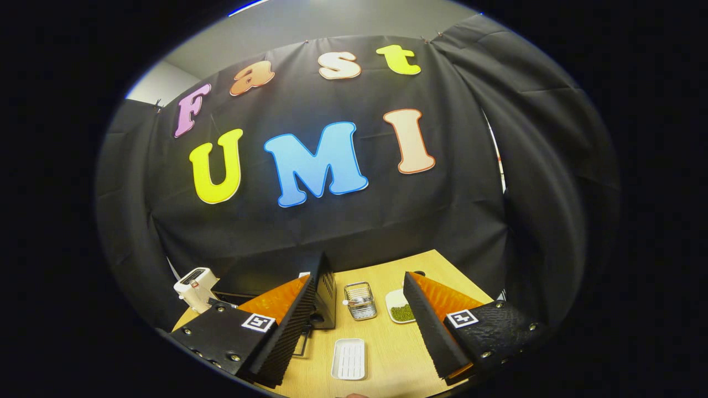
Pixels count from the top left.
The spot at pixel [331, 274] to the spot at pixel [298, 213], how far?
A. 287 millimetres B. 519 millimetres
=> A. 287 millimetres
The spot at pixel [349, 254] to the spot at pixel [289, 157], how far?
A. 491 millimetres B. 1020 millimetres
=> A. 491 millimetres
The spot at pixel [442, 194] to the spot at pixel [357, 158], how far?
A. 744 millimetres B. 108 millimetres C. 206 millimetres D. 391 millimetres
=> D. 391 millimetres
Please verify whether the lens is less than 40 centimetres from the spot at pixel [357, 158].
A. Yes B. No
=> B. No
